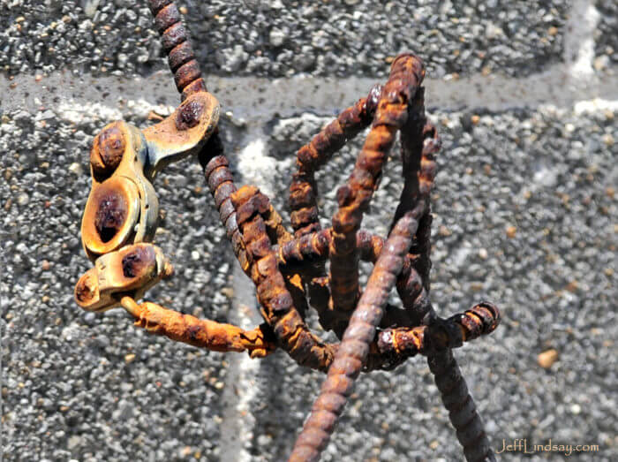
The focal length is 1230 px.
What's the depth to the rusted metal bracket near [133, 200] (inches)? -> 18.8 in.
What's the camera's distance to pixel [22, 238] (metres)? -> 0.603 m.
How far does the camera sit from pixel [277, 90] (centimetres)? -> 62.3 cm.
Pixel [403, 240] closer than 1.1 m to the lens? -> Yes.
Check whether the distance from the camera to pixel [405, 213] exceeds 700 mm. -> No.
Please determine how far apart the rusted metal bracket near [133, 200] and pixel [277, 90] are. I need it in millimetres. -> 166 mm.
